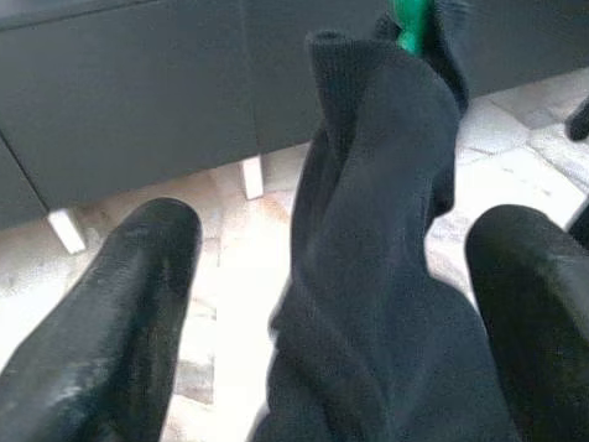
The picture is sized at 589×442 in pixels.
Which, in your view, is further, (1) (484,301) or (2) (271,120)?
(2) (271,120)

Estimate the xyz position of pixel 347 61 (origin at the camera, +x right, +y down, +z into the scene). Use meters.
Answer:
(0.012, -0.035, 0.107)

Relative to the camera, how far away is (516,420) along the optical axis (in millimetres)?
80

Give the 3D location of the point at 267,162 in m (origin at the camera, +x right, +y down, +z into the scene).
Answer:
(-0.062, -0.140, 1.197)

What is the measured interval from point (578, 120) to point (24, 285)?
38.52 inches

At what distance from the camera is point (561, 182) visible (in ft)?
3.69

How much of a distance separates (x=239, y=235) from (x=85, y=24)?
0.54 m

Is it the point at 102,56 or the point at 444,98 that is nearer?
the point at 444,98

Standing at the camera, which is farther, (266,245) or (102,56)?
(266,245)

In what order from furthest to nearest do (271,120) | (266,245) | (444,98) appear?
(266,245) > (271,120) > (444,98)

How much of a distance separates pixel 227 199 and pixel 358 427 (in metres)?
1.05

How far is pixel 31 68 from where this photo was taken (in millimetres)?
636

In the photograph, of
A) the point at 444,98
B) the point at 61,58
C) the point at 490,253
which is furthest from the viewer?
the point at 61,58

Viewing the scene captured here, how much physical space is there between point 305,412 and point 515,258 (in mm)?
44

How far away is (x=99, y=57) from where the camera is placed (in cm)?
65.5

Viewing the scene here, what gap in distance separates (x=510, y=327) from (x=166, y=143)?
2.548ft

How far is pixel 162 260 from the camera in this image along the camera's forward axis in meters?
0.08

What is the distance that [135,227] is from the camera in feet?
0.28

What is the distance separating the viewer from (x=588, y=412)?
0.06m

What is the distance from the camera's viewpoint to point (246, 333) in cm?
90.5

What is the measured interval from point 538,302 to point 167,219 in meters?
0.06

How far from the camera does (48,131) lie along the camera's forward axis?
2.359ft

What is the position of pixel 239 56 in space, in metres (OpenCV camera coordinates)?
(-0.080, -0.242, 0.725)
